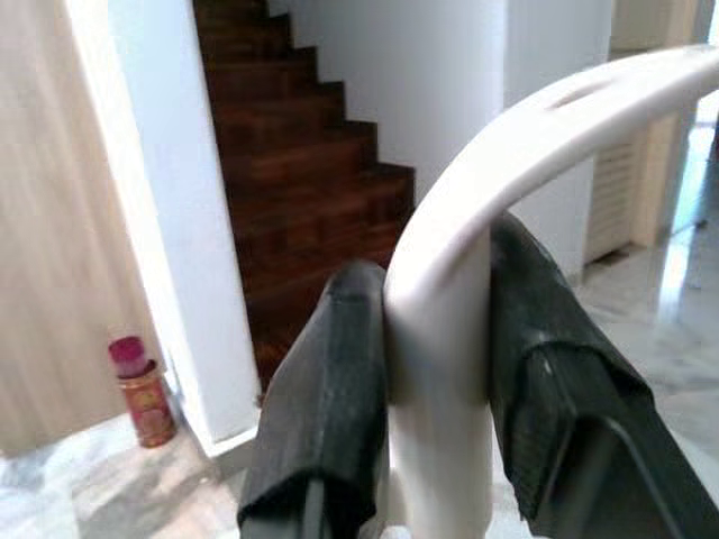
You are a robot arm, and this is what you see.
[INFO] the point at (x=73, y=511) depth from viewpoint: 1021 mm
[INFO] the point at (x=197, y=391) camera depth: 960 mm
[INFO] farther object (the point at (x=105, y=72) | the point at (x=170, y=408)): The point at (x=170, y=408)
[INFO] farther target (the point at (x=137, y=215), the point at (x=439, y=451)): The point at (x=137, y=215)
[INFO] d(the point at (x=73, y=511), the point at (x=105, y=72)): 946 mm
[INFO] the point at (x=172, y=270) observed depth: 867 mm
[INFO] the point at (x=172, y=270) to the point at (x=170, y=408) dist: 521 mm
